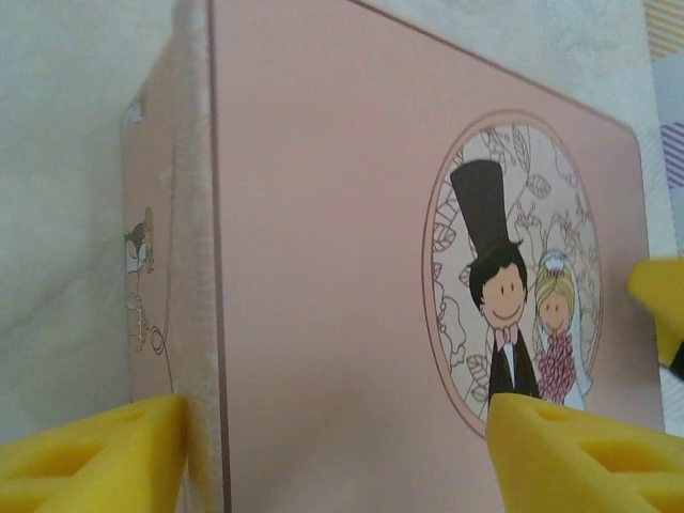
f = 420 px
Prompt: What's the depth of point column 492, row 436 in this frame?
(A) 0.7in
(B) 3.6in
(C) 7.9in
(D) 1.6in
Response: (B) 3.6in

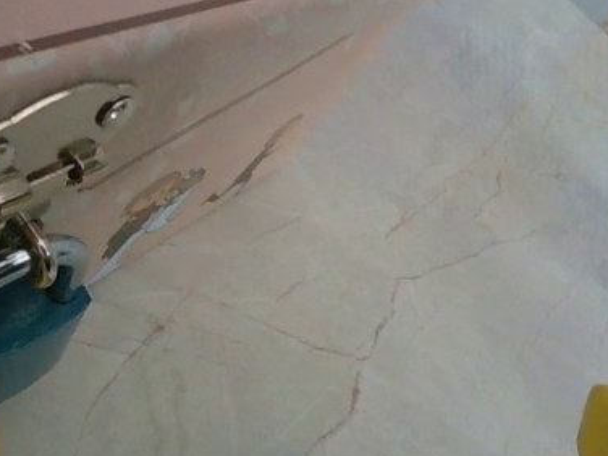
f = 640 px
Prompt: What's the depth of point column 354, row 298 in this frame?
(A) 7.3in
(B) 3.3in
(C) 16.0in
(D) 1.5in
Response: (A) 7.3in

